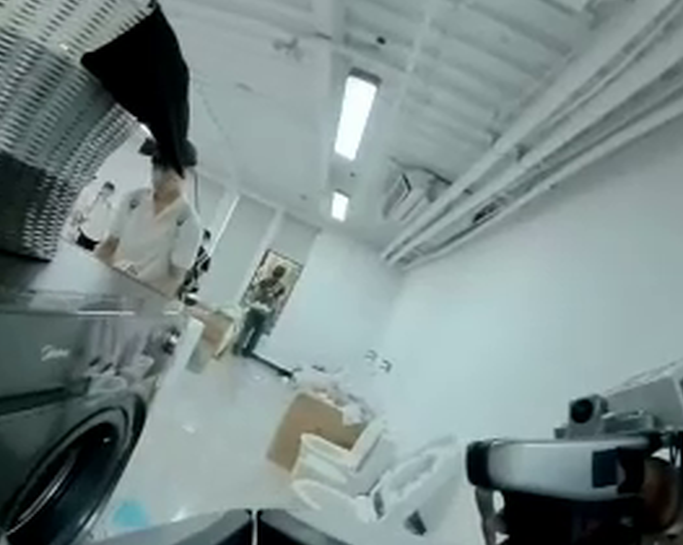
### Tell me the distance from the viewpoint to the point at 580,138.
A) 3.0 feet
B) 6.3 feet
B) 6.3 feet

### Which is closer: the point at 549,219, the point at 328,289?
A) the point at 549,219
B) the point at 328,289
A) the point at 549,219

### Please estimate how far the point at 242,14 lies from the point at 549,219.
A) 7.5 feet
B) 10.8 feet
A) 7.5 feet

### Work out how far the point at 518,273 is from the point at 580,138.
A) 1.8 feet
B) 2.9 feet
B) 2.9 feet

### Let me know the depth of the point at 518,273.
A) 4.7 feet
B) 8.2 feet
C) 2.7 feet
B) 8.2 feet

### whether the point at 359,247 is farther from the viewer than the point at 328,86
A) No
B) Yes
B) Yes

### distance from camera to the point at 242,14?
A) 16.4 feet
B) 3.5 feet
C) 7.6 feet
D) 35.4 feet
C) 7.6 feet

